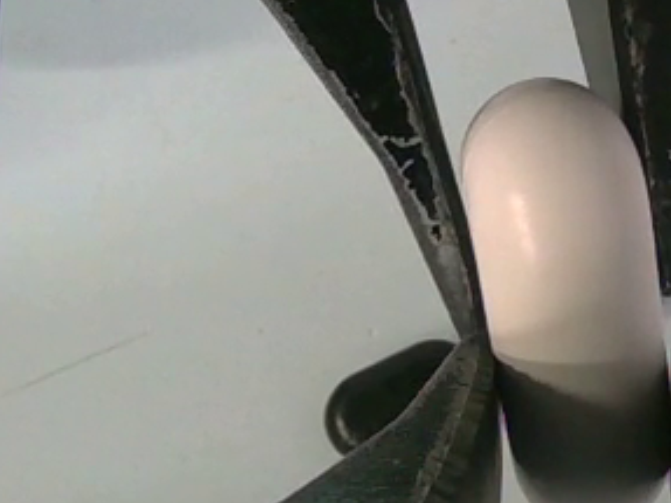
Tell me how far into the scene the spot at (218, 83) sits, measured from the camera. Give it in mm. 503 mm
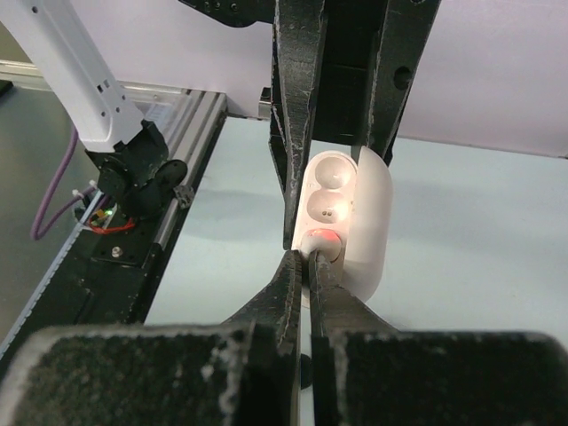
Tell me how far into the scene the spot at (10, 120) sits, measured from the camera. Give it in mm. 722 mm
